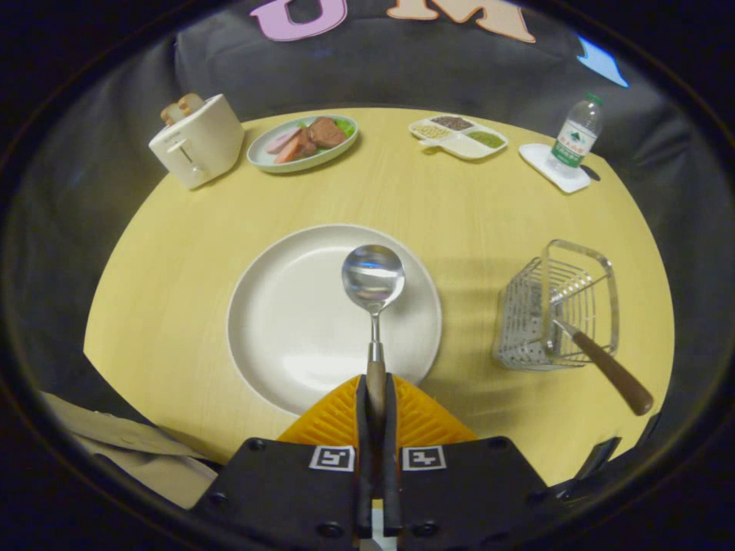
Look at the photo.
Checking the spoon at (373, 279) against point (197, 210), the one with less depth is the spoon at (373, 279).
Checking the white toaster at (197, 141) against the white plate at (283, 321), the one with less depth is the white plate.
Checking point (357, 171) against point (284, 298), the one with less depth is point (284, 298).
